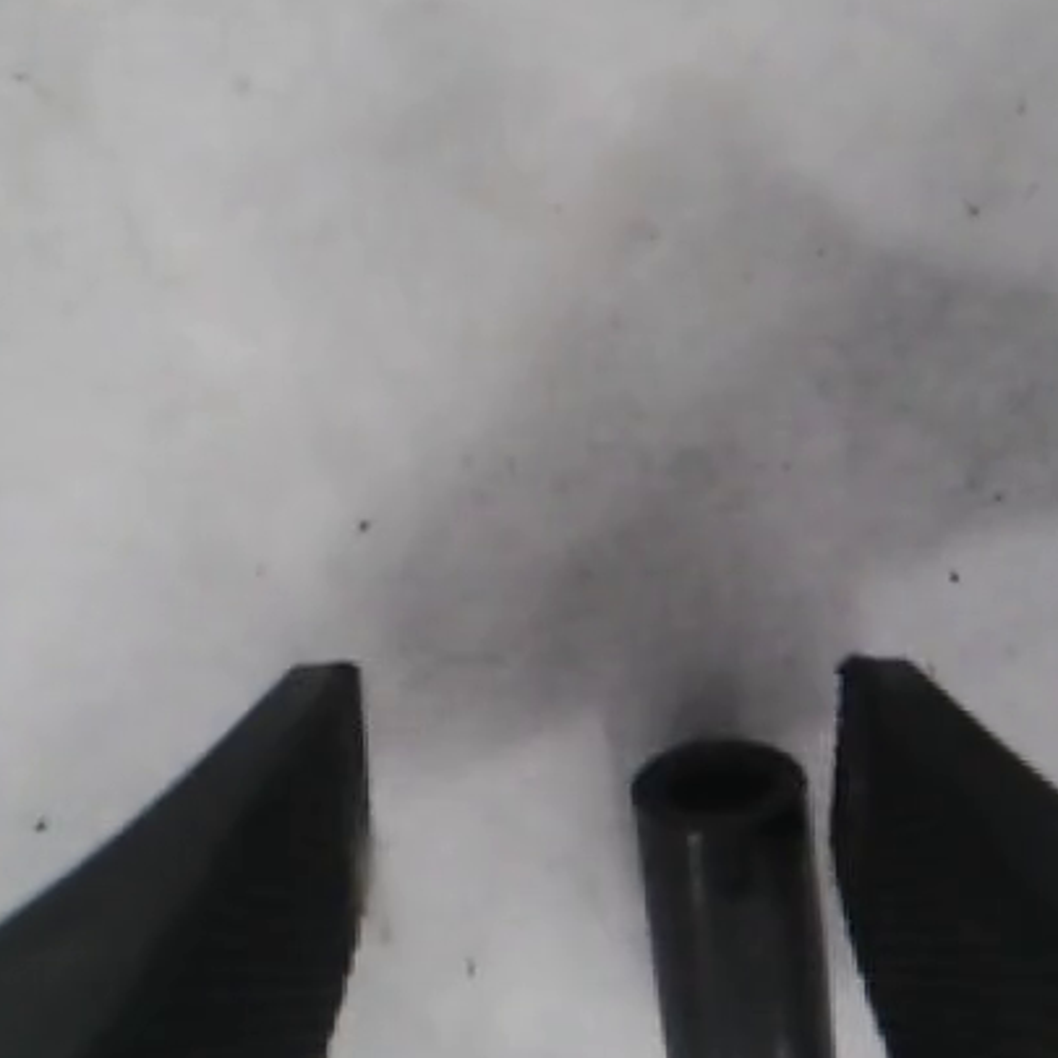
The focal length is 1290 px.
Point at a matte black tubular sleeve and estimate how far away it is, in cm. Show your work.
Position in the image: (732, 915)
Endpoints: (649, 926), (818, 906)
Apparent size = √((818 - 649)² + (926 - 906)²) = 170 px
Physical size ≈ 1.7 cm
Distance from the camera = focal length × physical size / apparent size = 1290 × 1.7 / 170 = 12.9 cm
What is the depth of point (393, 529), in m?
0.132
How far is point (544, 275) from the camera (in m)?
0.127
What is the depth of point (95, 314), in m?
0.126
